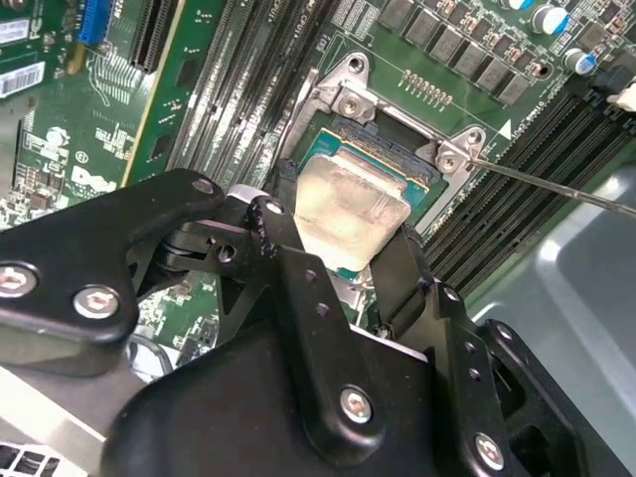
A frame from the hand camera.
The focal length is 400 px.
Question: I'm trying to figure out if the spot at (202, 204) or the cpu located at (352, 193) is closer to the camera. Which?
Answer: The nearer one is the spot at (202, 204).

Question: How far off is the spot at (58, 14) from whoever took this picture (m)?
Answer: Estimated at 0.113 metres.

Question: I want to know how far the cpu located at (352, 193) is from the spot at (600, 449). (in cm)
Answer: That's roughly 9.6 centimetres.

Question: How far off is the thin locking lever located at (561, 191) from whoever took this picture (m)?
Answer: Around 0.117 metres.

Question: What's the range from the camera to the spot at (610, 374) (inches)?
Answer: Estimated at 5.4 inches.

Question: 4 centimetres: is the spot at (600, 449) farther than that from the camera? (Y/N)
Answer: Y

